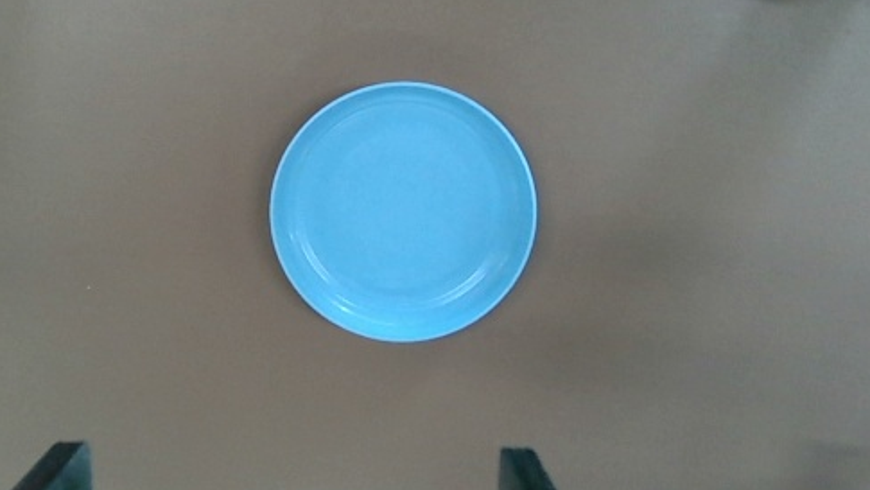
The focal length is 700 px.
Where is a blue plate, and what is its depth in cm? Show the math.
Location: (404, 203)
Edge pixels: (271, 211), (535, 211)
Span in the image = 535 - 271 = 264 px
Actual span ≈ 19.8 cm
Distance = focal length × actual span / span in the image = 700 × 19.8 / 264 = 52.5 cm
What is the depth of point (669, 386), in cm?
55.9
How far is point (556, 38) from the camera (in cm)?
50.9
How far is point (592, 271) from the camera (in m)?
0.543
